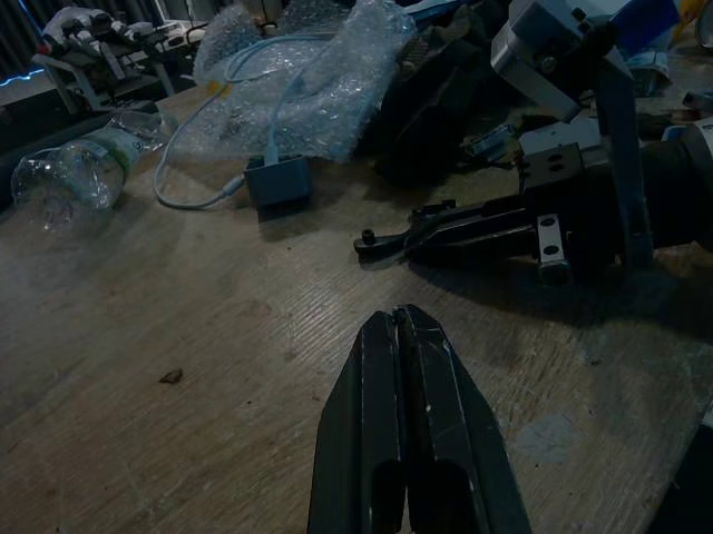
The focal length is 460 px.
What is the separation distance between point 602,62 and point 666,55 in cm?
33.2

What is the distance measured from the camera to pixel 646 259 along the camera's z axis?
188 mm

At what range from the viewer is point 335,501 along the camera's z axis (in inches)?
2.35

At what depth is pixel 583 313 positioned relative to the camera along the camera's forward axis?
20.5 centimetres

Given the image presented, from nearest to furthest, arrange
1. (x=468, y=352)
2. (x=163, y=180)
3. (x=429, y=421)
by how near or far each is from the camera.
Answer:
(x=429, y=421) → (x=468, y=352) → (x=163, y=180)

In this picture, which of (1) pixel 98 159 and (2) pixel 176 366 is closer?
(2) pixel 176 366

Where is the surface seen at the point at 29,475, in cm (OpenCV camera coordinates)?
(-13.4, 8.5, 18.5)

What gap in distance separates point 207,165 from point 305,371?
0.855 ft

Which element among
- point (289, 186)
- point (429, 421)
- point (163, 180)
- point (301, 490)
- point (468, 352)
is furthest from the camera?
point (163, 180)

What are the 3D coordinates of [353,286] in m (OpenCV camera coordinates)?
(-0.004, 0.011, 0.245)

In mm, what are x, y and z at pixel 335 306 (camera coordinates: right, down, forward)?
(-13, 21, 235)

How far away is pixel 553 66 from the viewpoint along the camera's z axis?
16.0cm

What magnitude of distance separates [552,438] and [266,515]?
0.340 feet

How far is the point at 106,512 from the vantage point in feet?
0.55

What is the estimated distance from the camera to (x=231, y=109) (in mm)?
379

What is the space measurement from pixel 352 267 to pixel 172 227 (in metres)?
0.15

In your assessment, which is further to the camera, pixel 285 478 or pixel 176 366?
pixel 176 366

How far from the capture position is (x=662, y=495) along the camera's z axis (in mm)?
145

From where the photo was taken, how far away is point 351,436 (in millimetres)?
64

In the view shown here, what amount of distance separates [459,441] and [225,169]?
363mm

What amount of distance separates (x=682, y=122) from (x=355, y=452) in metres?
0.36

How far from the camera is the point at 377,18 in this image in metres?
0.34

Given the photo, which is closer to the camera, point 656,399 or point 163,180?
point 656,399
